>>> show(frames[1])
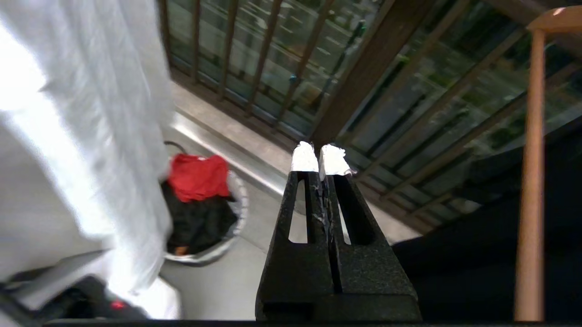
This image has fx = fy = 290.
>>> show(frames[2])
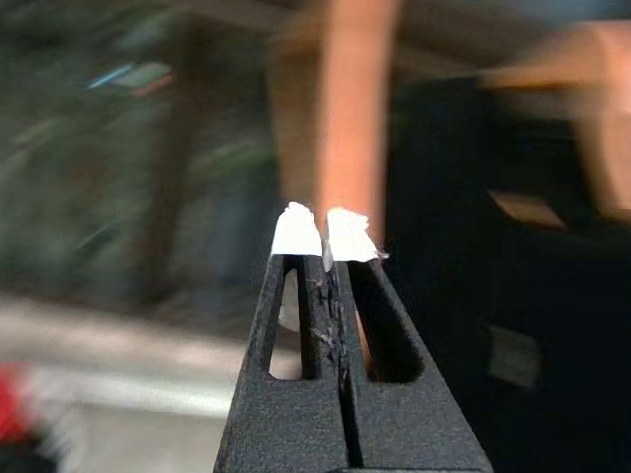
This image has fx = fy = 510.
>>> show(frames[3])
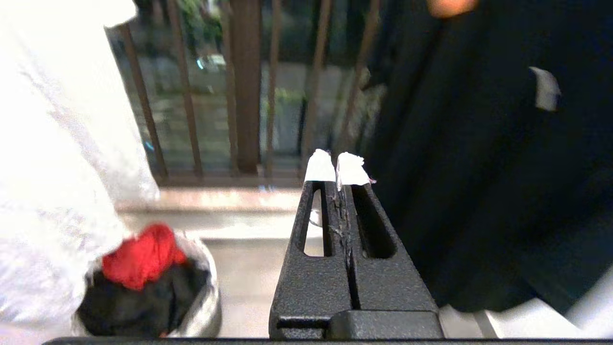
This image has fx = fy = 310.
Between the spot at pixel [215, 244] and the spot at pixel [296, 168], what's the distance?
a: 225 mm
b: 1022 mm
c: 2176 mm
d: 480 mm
d: 480 mm
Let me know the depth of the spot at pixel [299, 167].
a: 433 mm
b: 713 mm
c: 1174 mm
c: 1174 mm
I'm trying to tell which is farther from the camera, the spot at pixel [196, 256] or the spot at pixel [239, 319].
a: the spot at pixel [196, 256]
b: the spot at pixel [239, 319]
b: the spot at pixel [239, 319]
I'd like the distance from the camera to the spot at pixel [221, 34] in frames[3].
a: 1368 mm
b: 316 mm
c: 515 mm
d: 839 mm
d: 839 mm
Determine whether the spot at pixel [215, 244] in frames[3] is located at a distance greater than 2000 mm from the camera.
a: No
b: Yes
a: No
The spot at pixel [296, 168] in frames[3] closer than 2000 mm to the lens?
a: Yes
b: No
a: Yes
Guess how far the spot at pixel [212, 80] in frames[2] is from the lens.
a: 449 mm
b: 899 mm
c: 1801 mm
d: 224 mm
b: 899 mm
